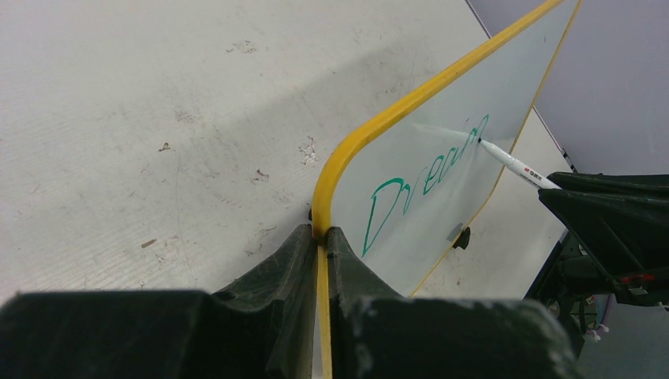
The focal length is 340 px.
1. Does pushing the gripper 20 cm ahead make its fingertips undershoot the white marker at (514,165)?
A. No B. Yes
A
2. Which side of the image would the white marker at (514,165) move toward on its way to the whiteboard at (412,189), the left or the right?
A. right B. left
B
